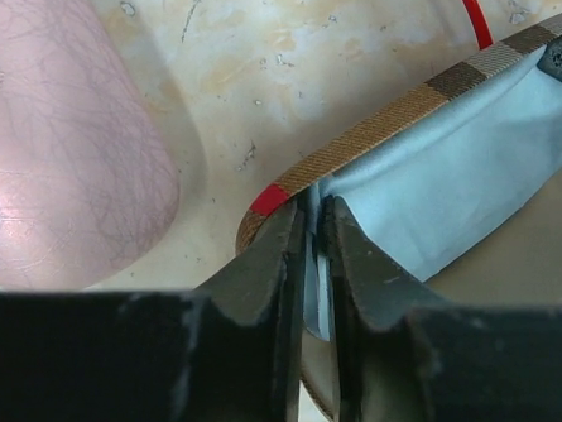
The pink case at column 33, row 144 sits 8.1 centimetres from the gripper's fingertips.
Measured against the claw, the light blue cloth at column 440, row 186 lies right.
Depth-wise, along the approach, the light blue cloth at column 440, row 186 lies in front of the fingers by 2.5 centimetres.
